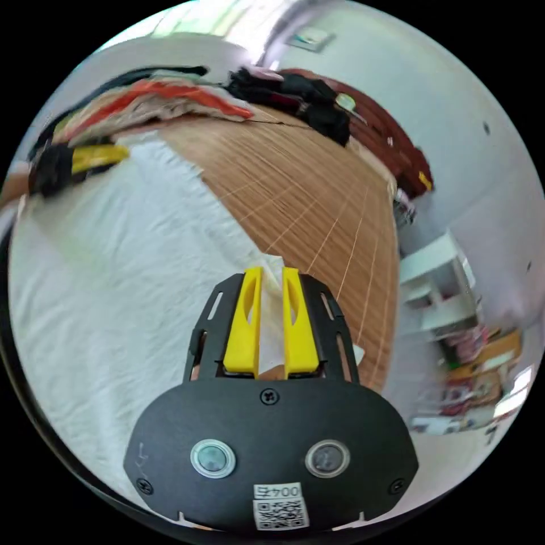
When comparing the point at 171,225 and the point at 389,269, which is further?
the point at 389,269

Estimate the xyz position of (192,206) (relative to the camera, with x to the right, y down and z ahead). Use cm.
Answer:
(-12.0, -10.0, 20.3)

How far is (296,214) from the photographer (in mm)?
292

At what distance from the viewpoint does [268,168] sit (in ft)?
1.08

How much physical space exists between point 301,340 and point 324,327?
0.047ft

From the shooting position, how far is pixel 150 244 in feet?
0.51

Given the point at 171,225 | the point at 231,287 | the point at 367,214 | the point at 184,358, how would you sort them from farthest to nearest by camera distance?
the point at 367,214, the point at 171,225, the point at 184,358, the point at 231,287

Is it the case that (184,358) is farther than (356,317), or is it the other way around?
(356,317)

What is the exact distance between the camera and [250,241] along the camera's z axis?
220 millimetres

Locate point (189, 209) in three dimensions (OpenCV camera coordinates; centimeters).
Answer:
(-12.3, -9.5, 19.9)

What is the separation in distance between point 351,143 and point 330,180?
1287 mm

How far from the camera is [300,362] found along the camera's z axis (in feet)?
0.20

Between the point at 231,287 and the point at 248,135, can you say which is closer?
the point at 231,287

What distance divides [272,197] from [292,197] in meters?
0.05

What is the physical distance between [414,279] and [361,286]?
1.53m

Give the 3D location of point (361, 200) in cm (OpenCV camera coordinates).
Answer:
(32.8, -28.0, 50.2)

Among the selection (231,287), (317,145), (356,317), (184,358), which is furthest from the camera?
(317,145)

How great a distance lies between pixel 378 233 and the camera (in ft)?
1.42

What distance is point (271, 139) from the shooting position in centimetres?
42.7

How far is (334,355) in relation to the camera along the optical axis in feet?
0.20

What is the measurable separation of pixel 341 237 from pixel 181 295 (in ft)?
1.06

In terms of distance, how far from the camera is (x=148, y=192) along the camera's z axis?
178 mm

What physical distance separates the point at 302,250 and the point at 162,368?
24.8 centimetres
